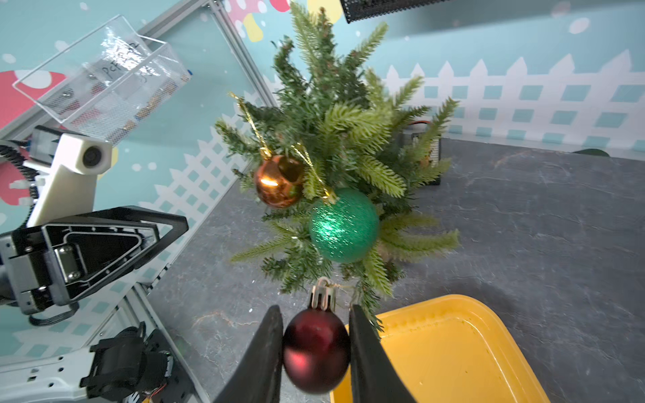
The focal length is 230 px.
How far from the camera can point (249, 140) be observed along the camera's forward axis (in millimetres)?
221

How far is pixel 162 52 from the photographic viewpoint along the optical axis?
0.496 m

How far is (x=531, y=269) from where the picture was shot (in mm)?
363

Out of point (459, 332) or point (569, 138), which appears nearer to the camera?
point (459, 332)

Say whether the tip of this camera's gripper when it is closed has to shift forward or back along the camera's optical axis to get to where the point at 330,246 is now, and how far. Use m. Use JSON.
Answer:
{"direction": "forward", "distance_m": 0.082}

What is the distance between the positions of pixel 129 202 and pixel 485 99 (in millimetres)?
939

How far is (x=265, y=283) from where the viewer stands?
524 millimetres

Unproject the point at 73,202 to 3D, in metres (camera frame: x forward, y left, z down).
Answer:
(0.216, 0.234, 0.007)

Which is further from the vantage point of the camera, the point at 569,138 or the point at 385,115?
the point at 569,138

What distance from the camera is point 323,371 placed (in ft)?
0.252

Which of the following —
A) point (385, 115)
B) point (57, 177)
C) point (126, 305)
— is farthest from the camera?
point (126, 305)

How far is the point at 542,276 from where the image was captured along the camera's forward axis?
35.3cm

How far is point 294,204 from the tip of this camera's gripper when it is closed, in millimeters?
120

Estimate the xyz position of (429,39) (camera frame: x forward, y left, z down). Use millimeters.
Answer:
(468, -234, -303)

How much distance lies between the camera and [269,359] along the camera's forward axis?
6.6 centimetres

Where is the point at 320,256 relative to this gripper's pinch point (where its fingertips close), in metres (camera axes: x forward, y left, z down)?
(0.167, -0.003, 0.016)

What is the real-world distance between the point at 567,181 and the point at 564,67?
0.619ft

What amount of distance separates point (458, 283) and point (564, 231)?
189 millimetres

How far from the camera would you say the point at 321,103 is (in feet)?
0.566

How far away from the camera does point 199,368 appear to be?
0.471 metres

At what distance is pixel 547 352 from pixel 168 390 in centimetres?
66.0

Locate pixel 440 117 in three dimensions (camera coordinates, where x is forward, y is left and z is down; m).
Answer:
(0.245, -0.134, -0.079)

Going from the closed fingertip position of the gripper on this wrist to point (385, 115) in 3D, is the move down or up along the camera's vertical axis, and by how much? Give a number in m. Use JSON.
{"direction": "up", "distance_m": 0.098}

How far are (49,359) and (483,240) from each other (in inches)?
29.75

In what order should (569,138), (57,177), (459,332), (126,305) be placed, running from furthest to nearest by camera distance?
(126,305)
(569,138)
(459,332)
(57,177)

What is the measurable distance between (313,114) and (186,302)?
61.1cm

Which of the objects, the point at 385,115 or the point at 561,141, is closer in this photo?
the point at 385,115
